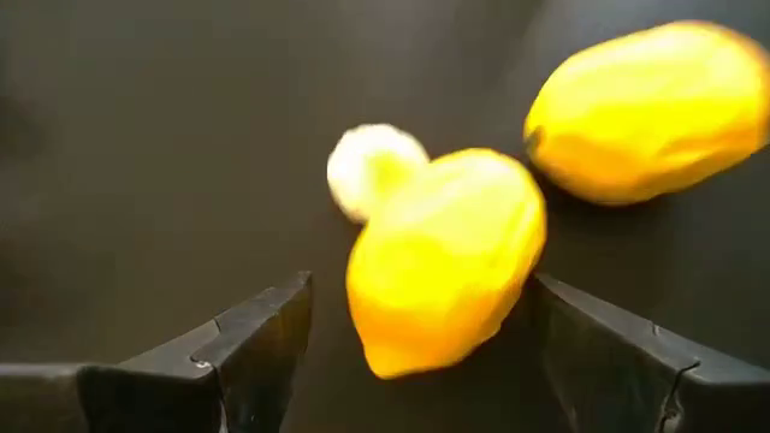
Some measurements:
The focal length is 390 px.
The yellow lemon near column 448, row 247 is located 2.1 cm from the end effector's fingertips.
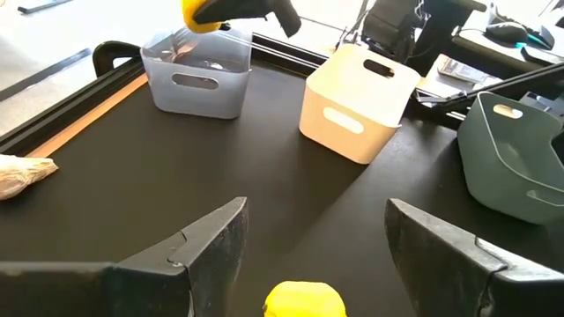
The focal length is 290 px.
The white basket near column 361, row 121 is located 27.2 cm from the end effector's fingertips.
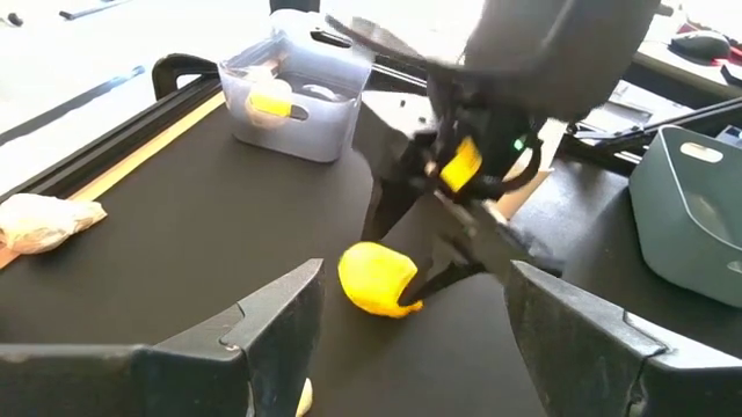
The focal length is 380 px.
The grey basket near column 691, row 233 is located 36.1 cm from the end effector's fingertips.
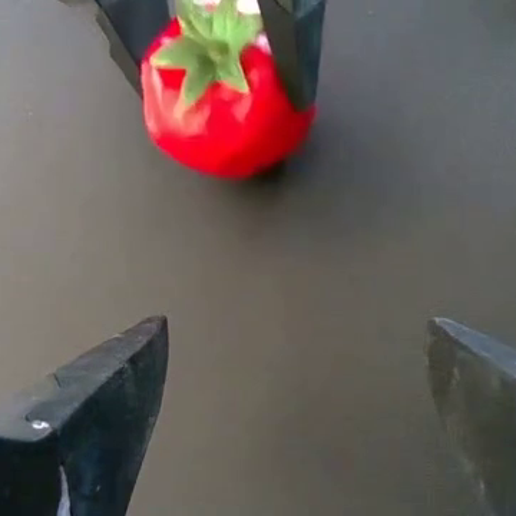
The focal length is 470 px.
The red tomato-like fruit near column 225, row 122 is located 8.5 cm from the end effector's fingertips.
